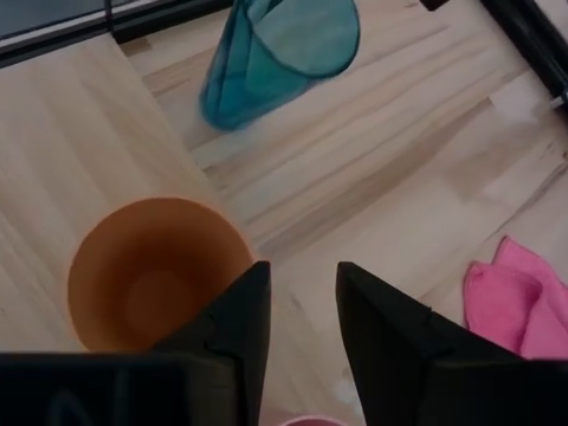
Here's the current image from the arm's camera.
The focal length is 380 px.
Tell me the distance between the spot at (150,123) and the spot at (530,252). (in cm) A rough figure will do.

46 centimetres

Tell me the distance between the spot at (428,318) and the spot at (380,244). (in cm) A rough figure will do.

35 centimetres

Tell me the distance between the spot at (276,247) and the spot at (479,165). (in cm) A rough figure will do.

30 centimetres

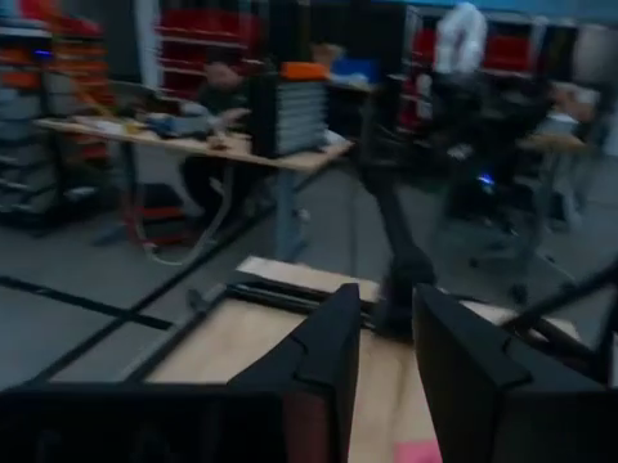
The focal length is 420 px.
Tell me the distance between the spot at (411,419) and the spot at (422,224). (in cm) A rough figure will do.

302 centimetres

Tell me the distance between the spot at (424,36) and the spot at (376,306). (in cm) A rough figure will do.

426 centimetres

Tell me the distance between the spot at (291,144) and the spot at (225,190). (in cm) A rough figure will do.

105 centimetres

